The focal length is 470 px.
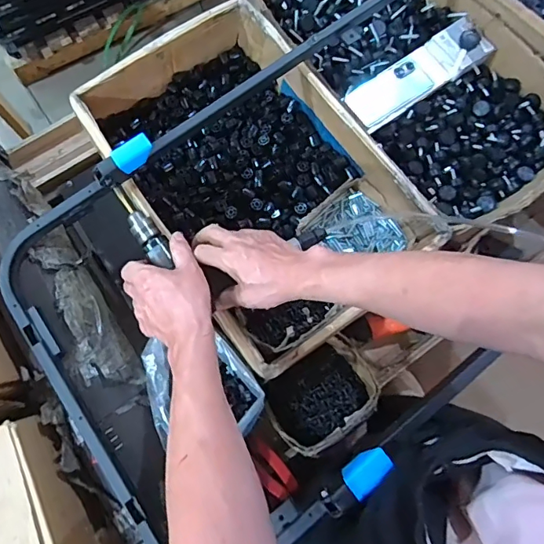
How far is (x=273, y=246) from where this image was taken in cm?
59.7

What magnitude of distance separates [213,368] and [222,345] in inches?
5.23

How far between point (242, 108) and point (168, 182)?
7.85 inches

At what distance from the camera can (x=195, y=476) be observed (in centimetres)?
45.0

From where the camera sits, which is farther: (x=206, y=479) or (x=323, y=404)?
(x=323, y=404)

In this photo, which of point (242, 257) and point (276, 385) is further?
point (276, 385)

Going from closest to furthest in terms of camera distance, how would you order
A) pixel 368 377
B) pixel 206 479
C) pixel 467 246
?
pixel 206 479
pixel 368 377
pixel 467 246

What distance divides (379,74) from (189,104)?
0.376 metres

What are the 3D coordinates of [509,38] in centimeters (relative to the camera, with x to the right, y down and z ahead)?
(41.9, -41.8, 82.0)

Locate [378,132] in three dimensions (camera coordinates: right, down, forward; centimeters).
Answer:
(18.8, -25.3, 82.8)

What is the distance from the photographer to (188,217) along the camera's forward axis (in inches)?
30.82

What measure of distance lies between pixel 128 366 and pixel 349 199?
0.454 m

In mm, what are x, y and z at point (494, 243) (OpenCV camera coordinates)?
(409, -61, 918)

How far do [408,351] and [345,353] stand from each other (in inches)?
4.67

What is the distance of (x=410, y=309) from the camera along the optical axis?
498mm

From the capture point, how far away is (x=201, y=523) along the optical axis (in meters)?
0.426

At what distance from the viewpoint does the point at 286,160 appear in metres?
0.813

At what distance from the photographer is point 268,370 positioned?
642mm

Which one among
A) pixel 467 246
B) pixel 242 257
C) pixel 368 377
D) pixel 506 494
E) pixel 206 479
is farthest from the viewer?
pixel 467 246

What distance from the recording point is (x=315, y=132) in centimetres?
82.7

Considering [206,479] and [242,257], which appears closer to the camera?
[206,479]

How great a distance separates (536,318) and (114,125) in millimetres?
683

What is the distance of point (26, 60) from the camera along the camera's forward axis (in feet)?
4.804
